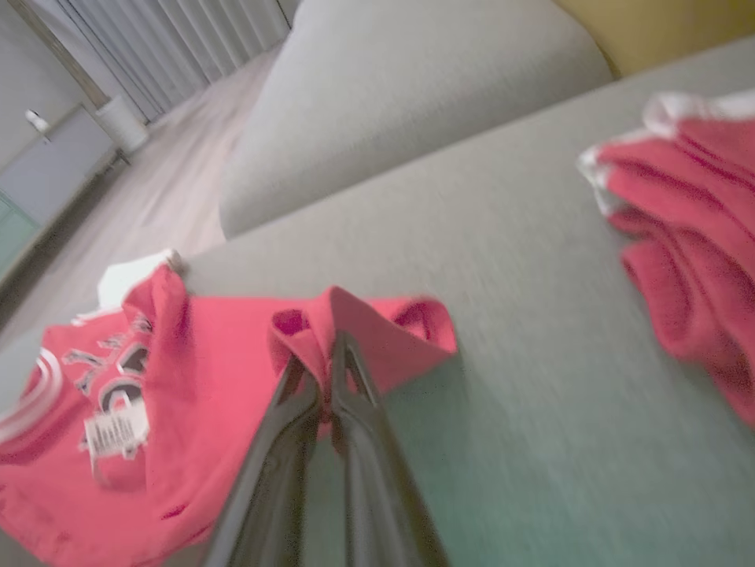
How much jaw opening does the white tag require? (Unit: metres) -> 0.038 m
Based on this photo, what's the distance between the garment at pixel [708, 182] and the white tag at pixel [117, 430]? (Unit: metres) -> 0.285 m
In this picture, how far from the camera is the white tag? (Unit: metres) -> 0.215 m
